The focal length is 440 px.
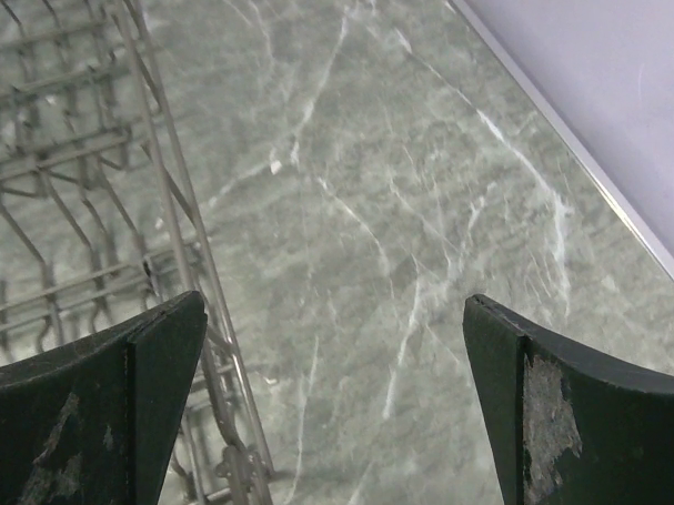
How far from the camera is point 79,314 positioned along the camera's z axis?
0.263 meters

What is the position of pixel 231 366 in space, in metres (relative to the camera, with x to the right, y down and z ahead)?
(-0.059, 0.064, 0.244)

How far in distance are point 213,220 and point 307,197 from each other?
0.063 meters

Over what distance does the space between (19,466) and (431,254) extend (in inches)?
9.14

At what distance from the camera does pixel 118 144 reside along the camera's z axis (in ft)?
1.052

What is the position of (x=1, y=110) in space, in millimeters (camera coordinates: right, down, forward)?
(-259, -110, 341)

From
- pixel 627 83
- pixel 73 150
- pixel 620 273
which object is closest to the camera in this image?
pixel 620 273

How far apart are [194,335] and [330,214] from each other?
0.525 feet

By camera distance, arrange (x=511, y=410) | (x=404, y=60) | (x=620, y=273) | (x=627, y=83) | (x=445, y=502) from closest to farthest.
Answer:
(x=511, y=410)
(x=445, y=502)
(x=620, y=273)
(x=627, y=83)
(x=404, y=60)

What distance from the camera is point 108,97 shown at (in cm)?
34.4

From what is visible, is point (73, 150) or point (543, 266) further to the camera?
point (73, 150)

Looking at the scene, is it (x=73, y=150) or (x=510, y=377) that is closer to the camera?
(x=510, y=377)

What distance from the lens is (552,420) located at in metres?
0.085

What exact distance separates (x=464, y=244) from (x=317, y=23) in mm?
239

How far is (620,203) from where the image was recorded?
28.8 cm

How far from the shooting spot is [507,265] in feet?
0.869

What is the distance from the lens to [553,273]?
0.261 metres

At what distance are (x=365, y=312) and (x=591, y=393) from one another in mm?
187

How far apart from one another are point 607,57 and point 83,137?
379mm

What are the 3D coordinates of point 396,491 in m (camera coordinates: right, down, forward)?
(0.030, 0.118, 0.214)

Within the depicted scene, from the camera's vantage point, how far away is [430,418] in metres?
0.228

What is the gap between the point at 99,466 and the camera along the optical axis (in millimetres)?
88

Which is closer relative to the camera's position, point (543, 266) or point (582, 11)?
point (543, 266)
